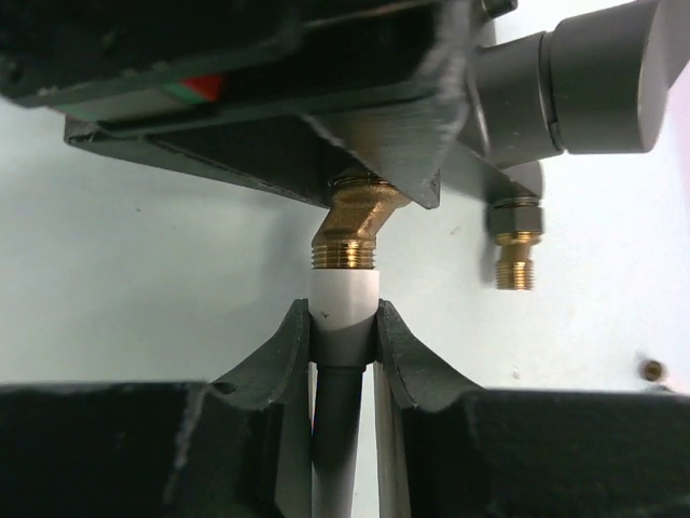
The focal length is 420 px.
How far back from the lens is the spot at 0,373, in centimeters? Number only.

10.8

What's the distance from my viewpoint to the spot at 41,137, in centimeters? Number only.

11.6

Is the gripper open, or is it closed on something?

The gripper is closed on a white cylindrical piece.

I need to know which of the spot at 639,273 and the white sleeve seen at 345,289 is farther from the camera.

spot at 639,273

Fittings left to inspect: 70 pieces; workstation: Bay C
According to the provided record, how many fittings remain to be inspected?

70 pieces

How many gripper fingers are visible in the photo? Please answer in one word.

Two

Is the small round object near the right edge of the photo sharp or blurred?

Slightly blurred

Estimate the camera's range to the spot at 498,53. Answer in centimeters. Number only.

16.4

